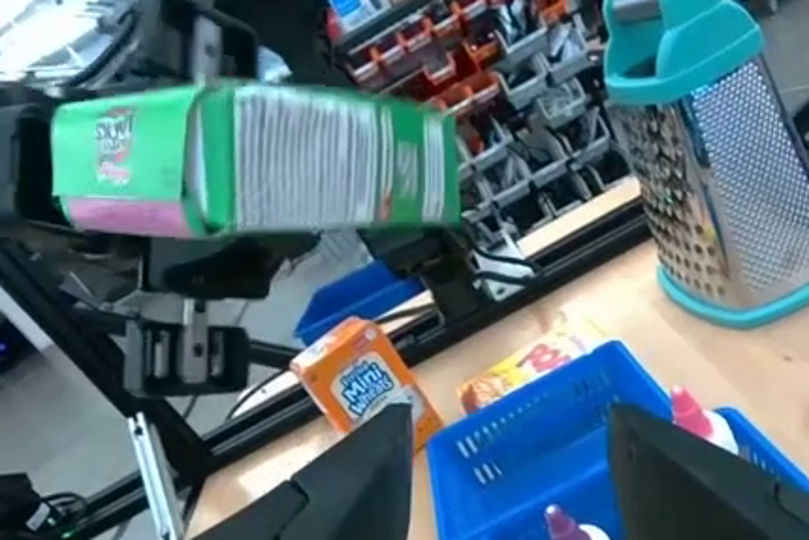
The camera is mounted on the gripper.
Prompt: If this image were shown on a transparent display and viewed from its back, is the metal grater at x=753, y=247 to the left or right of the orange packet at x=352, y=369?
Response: left

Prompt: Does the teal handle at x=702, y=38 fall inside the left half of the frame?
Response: no

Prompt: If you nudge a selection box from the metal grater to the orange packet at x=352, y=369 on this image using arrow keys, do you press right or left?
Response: left

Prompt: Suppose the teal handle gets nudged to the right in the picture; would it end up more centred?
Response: no

